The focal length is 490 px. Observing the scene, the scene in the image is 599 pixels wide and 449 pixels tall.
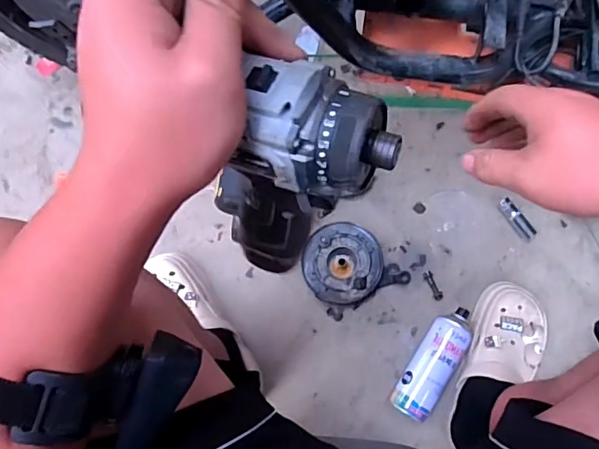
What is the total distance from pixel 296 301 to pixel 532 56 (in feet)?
1.625

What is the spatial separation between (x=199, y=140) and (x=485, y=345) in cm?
62.8

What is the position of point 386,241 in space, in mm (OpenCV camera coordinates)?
(150, 30, 831)

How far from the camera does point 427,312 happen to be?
800mm

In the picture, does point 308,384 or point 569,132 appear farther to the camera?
point 308,384

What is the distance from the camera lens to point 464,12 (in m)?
0.602

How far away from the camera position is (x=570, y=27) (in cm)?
58.6

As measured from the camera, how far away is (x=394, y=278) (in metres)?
0.800

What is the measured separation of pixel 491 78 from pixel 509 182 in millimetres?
319

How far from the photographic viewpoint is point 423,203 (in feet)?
2.745

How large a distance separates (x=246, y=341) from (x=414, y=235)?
13.15 inches

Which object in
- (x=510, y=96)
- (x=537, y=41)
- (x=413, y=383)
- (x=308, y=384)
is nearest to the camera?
(x=510, y=96)

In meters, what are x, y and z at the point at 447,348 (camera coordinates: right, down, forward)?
(0.227, 0.189, 0.722)

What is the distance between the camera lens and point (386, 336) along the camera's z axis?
0.803 metres

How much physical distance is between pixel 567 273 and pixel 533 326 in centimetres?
14.0

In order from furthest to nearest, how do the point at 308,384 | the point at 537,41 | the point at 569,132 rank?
1. the point at 308,384
2. the point at 537,41
3. the point at 569,132

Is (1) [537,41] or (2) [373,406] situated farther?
(2) [373,406]

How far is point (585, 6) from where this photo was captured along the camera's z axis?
22.59 inches

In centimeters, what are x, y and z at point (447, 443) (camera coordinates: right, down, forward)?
(23.6, 34.9, 73.9)

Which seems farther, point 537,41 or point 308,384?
point 308,384

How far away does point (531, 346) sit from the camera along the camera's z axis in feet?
2.330

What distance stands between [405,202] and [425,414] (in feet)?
1.154

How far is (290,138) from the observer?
0.234 metres
